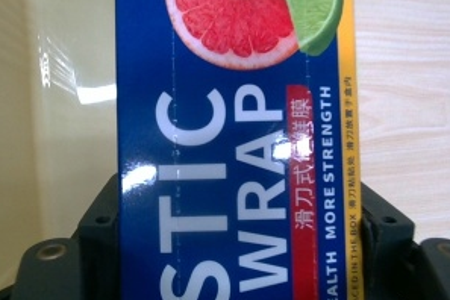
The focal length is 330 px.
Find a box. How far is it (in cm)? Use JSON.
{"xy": [238, 100], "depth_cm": 6.9}
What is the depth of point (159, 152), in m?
0.07
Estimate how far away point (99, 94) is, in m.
0.24
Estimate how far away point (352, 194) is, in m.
0.07
